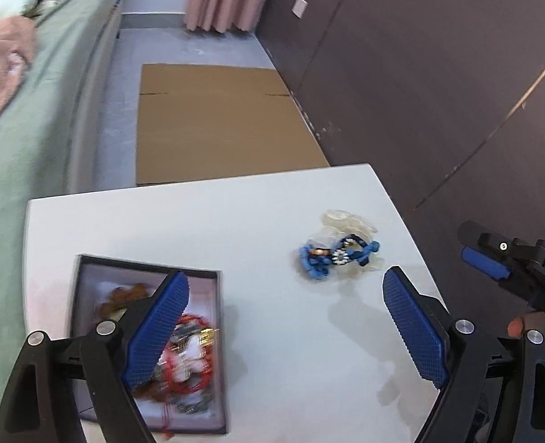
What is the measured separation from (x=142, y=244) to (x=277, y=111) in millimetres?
1006

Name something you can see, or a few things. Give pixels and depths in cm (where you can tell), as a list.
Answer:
- black box (212,340)
- white table (285,204): 30.9 cm
- green bed (12,124)
- clear plastic bag (348,220)
- dark wall (464,42): 44.9 cm

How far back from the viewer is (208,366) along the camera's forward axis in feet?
0.611

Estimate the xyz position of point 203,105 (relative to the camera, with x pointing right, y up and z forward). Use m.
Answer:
(-0.274, 0.446, 0.995)

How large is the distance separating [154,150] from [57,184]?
54.2 cm

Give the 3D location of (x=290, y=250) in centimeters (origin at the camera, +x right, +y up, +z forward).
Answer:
(1.8, -3.0, 28.3)

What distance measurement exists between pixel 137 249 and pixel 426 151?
2.314ft

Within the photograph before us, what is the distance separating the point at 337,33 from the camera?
2.762 ft

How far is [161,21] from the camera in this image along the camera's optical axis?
3.936ft

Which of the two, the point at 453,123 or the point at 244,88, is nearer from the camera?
the point at 453,123

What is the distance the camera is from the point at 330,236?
0.975ft

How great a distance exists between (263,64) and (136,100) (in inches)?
28.03

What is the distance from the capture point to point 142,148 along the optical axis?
0.816m

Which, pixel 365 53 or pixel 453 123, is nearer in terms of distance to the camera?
pixel 453 123

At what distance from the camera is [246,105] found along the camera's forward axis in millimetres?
1068

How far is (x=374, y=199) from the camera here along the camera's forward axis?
35.3cm

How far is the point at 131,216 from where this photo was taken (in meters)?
0.245

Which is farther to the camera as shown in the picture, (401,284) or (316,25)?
(316,25)
